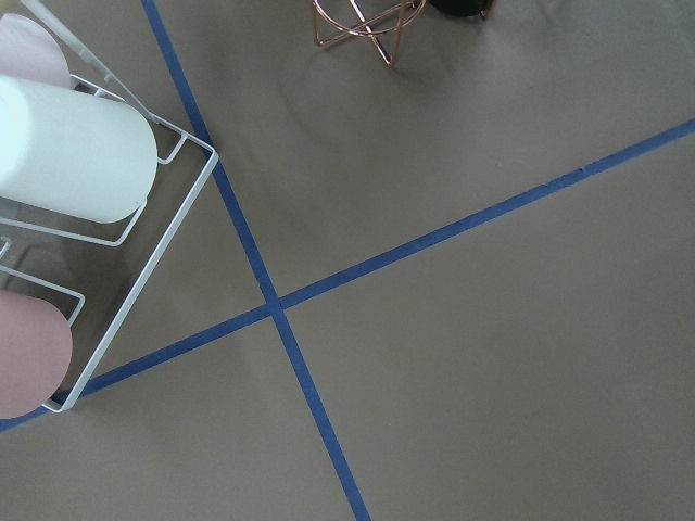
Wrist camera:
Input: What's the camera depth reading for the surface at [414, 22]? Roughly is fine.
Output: 414 mm
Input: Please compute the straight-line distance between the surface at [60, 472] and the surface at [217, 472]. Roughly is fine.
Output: 116 mm
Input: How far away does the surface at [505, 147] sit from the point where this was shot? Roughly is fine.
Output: 403 mm
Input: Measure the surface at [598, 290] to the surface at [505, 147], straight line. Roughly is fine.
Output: 133 mm
